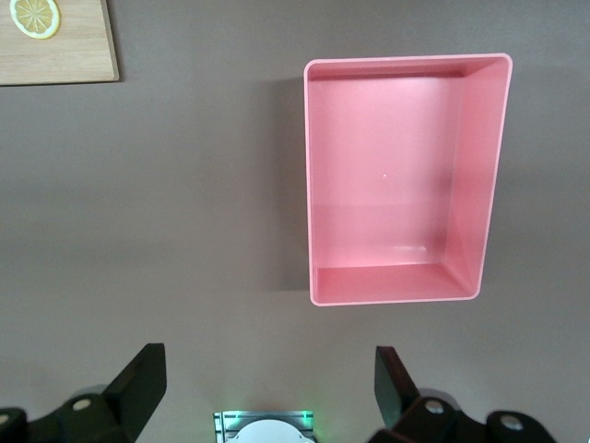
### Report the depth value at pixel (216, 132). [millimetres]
524

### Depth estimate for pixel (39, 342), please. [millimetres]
637

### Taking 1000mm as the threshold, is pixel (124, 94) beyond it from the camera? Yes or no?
No

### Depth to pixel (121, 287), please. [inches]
23.8

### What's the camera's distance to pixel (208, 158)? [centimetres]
53.6

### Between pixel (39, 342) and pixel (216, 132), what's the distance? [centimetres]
50.4

